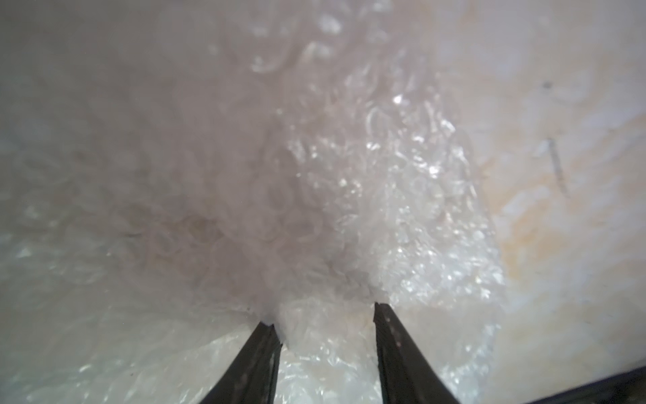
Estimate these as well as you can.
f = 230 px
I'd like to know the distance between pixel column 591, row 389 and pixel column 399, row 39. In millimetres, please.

356 mm

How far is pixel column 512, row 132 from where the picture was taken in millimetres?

75 mm

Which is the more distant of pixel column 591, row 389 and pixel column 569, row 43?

pixel column 591, row 389

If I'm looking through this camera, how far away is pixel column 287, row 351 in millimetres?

103 mm

